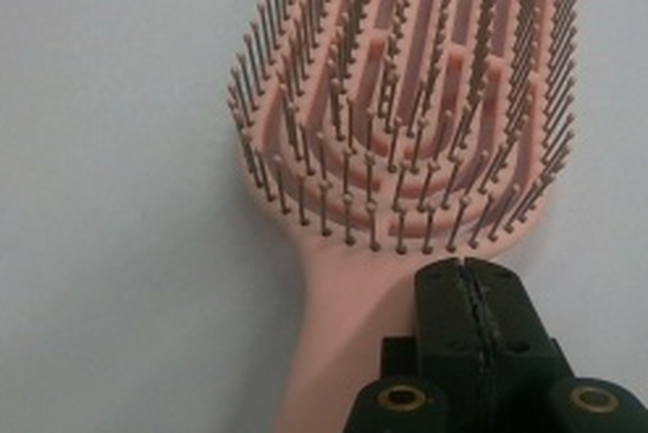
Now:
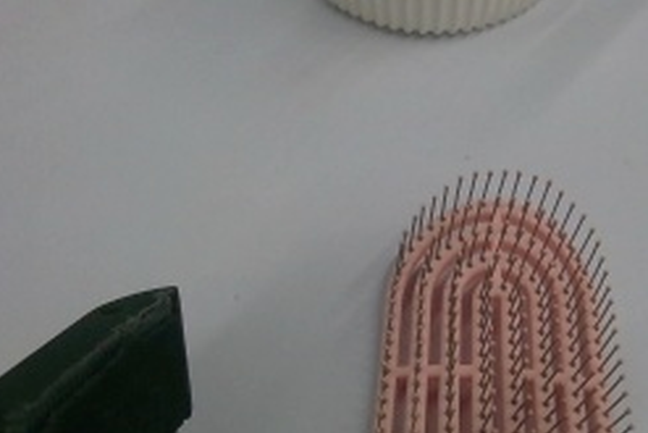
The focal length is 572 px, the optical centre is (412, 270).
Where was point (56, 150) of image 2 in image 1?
out of view
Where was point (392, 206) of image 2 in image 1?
out of view
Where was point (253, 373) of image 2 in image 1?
[119, 26]
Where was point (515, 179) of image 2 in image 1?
out of view
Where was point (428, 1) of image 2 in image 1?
out of view
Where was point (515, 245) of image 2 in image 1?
out of view
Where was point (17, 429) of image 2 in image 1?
on the gripper
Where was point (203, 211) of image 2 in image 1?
out of view
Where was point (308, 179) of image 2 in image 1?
out of view
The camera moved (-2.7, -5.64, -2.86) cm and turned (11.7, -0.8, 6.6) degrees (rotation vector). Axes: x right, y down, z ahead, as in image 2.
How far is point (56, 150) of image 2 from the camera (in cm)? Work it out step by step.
In image 1: out of view, so can't triangulate
Estimated depth ≈ 23.3 cm
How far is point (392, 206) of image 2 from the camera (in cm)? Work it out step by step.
In image 1: out of view, so can't triangulate
Estimated depth ≈ 22.1 cm
